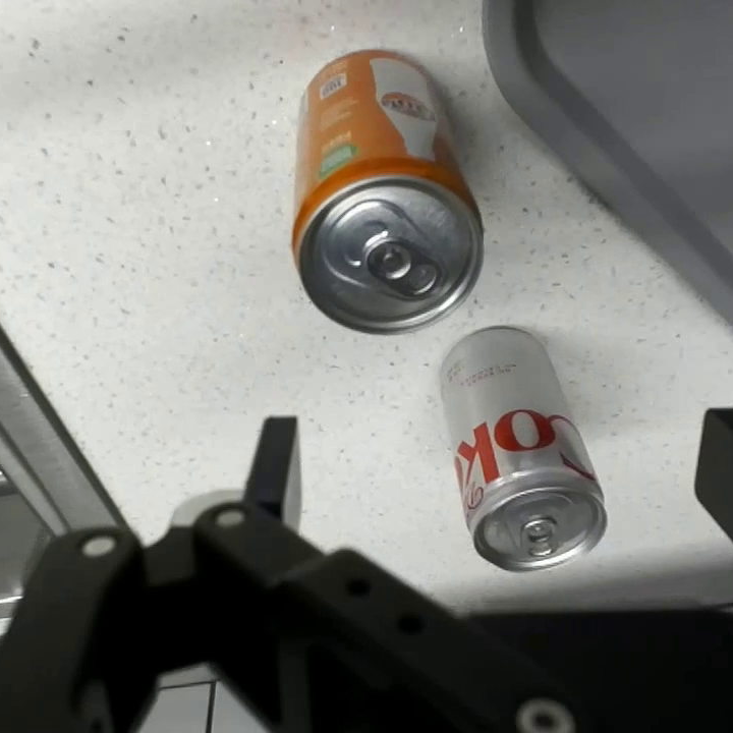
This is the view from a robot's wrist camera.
Query: After releasing the silver-white can at (527,480), which way in the camera image should the wrist move to get to the orange can at (387,242), left or right?
Options: right | left
Result: left
Query: Suppose something hits the orange can at (387,242) on the side next to the silver-white can at (527,480). Does the orange can at (387,242) move left or right in the image?
Options: left | right
Result: left
